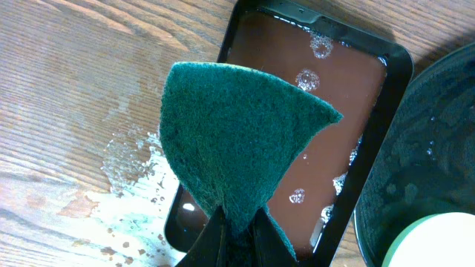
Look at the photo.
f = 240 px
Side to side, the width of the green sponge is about 0.059 meters.
